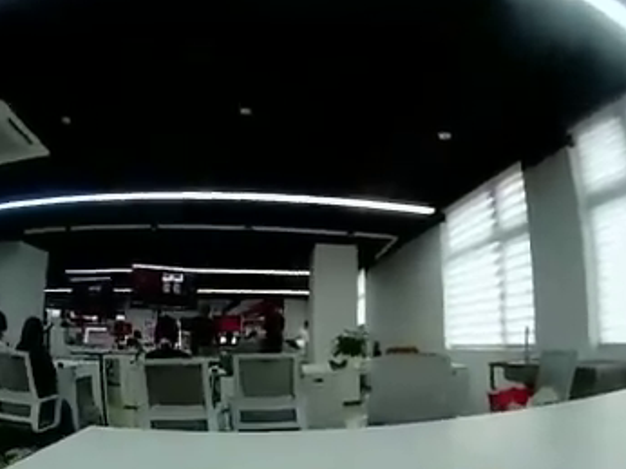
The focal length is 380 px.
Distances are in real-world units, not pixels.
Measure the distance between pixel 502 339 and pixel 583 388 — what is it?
1866 mm

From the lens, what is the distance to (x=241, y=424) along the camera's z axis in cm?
228.9

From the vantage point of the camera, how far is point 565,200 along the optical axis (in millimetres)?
2724

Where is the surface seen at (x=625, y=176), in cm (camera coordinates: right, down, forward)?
(213.6, -52.8, 204.1)

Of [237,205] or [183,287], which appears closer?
[183,287]

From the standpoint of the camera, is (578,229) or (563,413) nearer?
(563,413)

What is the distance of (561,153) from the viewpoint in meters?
2.82

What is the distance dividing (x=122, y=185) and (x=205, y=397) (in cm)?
310.3

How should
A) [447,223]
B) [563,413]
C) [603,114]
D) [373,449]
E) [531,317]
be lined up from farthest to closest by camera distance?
[447,223] > [531,317] > [603,114] > [563,413] > [373,449]

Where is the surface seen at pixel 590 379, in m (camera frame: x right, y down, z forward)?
(1.578, 0.800, 1.665)

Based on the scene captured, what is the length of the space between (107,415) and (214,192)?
2613mm

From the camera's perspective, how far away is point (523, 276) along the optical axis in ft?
10.86

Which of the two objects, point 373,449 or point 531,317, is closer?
point 373,449

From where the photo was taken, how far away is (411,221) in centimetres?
569.1

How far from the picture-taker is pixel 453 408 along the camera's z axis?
6.878 ft

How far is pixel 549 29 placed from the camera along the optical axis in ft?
6.33

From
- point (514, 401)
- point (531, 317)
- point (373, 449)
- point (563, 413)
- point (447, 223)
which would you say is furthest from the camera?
point (447, 223)

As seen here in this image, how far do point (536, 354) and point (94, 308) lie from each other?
13.755 ft

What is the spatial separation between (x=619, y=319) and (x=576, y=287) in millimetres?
531

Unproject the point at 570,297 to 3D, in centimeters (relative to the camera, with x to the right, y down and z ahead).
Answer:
(202.1, 44.8, 251.1)

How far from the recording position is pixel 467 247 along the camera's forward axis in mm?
4526

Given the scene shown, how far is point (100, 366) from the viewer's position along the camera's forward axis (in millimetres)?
3305

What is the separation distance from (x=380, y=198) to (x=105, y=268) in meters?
4.20
